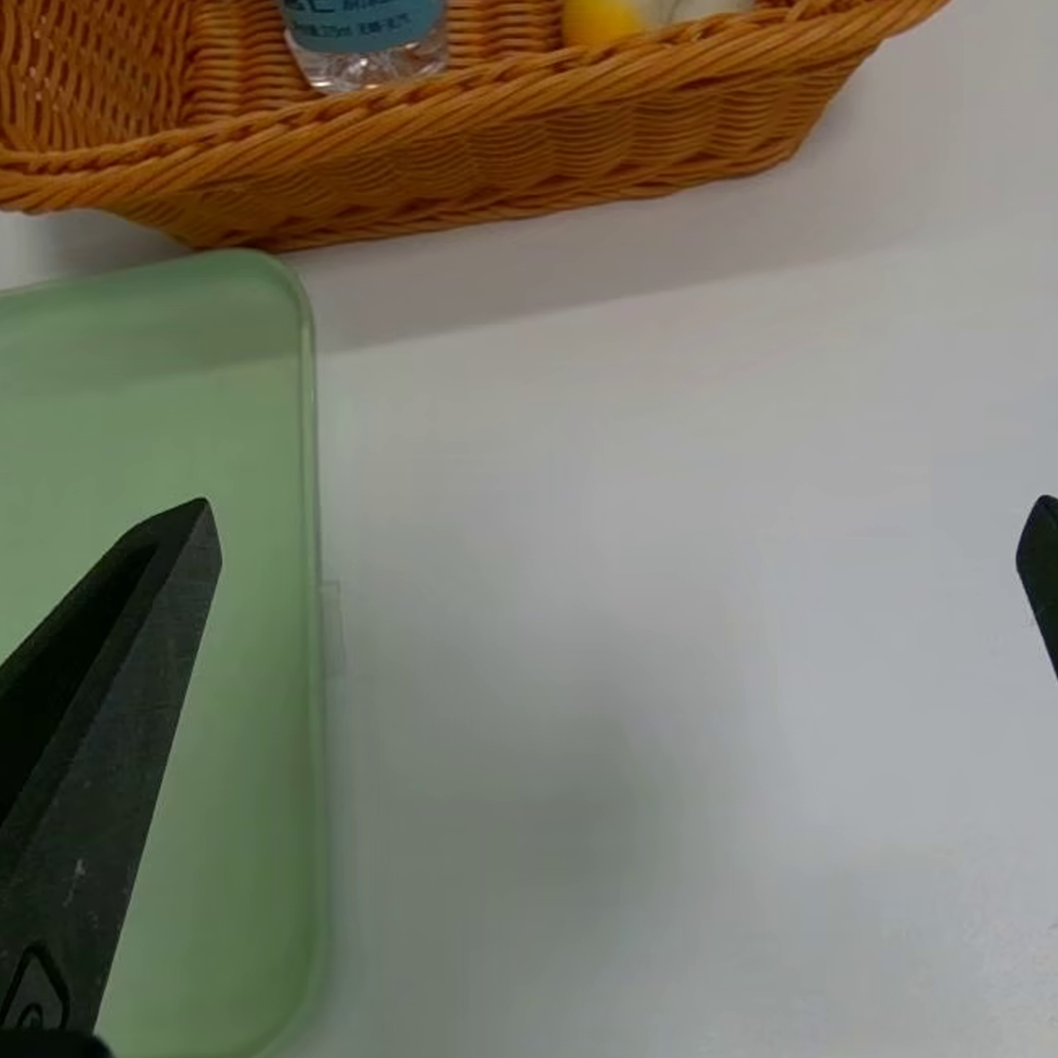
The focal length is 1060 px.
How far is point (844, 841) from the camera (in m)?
0.281
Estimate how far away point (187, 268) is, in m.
0.377
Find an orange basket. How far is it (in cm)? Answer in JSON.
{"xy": [570, 127], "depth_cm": 30.9}
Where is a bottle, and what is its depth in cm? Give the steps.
Position in the image: (367, 54)
Endpoints: (288, 40), (445, 40)
Apparent size = 445 − 288 = 157 px
True size ≈ 5.5 cm
Depth = focal length × true size / apparent size = 1060 × 5.5 / 157 = 37.1 cm
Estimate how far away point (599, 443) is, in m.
0.337
